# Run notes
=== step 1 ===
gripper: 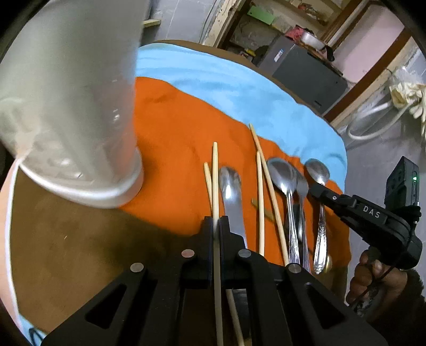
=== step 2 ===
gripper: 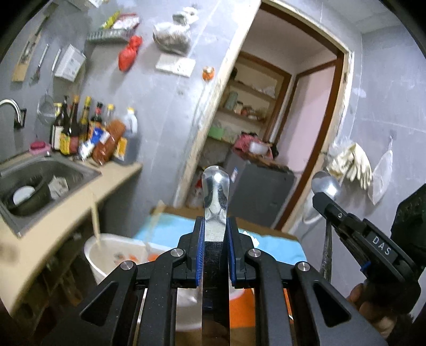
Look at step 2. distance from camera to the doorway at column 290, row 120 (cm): 162
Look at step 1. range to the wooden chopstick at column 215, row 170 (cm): 15
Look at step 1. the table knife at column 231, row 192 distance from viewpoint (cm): 15
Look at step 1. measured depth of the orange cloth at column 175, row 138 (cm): 15
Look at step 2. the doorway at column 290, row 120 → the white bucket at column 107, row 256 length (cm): 193
